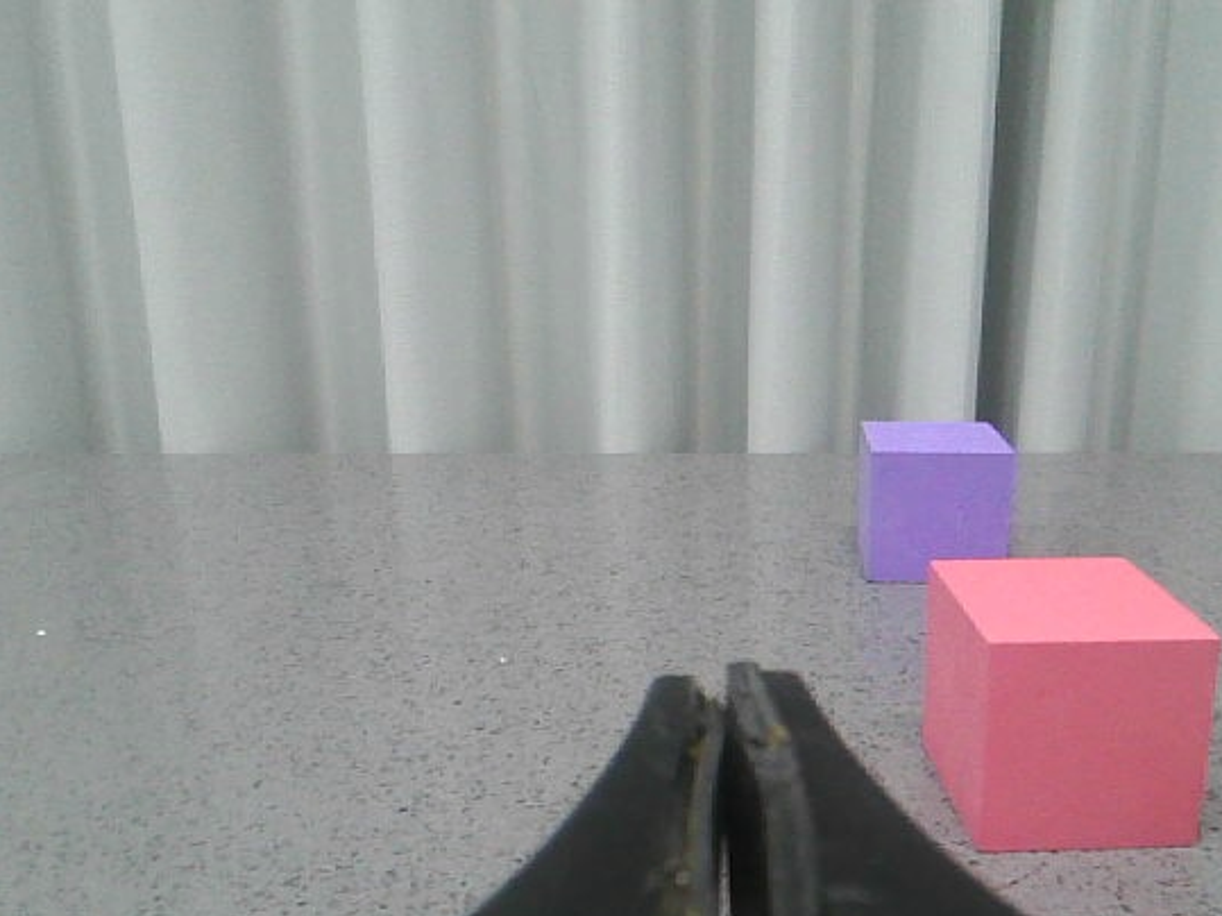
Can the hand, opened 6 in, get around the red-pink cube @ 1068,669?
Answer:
yes
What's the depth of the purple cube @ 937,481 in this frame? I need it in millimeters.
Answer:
477 mm
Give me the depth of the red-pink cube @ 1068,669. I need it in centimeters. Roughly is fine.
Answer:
28 cm
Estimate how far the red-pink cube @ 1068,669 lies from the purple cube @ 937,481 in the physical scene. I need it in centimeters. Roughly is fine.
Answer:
20 cm
